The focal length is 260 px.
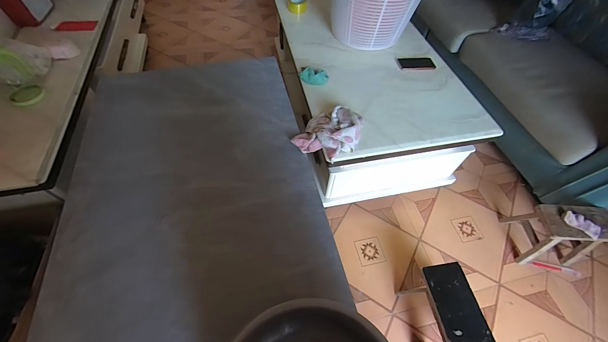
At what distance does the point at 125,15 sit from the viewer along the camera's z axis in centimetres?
177.1

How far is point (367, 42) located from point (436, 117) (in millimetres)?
480

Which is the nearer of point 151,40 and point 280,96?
point 280,96

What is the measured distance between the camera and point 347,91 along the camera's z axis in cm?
104.7

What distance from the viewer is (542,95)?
1.235 metres

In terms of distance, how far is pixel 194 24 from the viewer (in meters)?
2.302

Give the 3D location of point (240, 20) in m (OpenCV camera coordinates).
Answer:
(-0.587, -1.398, 2.367)

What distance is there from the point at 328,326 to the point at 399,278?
66.2cm

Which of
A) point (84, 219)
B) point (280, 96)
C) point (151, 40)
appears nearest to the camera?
point (84, 219)

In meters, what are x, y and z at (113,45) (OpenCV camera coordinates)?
(-1.159, -0.763, 1.552)

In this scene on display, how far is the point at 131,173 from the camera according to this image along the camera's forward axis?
2.717 ft

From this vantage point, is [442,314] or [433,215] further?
[433,215]

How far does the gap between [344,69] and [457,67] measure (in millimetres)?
893

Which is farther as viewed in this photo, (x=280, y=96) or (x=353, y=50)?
(x=353, y=50)

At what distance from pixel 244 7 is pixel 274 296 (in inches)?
105.54

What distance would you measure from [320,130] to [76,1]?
1707mm

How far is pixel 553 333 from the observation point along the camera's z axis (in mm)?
1022

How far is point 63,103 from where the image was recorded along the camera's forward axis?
99.0 centimetres

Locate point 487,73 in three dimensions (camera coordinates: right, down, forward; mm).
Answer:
(1075, -569, 1495)

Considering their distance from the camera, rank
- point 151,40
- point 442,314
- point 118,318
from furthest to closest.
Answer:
point 151,40 → point 442,314 → point 118,318

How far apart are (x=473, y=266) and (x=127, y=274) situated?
140.0 cm

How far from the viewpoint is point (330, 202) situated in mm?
1178

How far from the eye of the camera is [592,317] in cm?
107.8
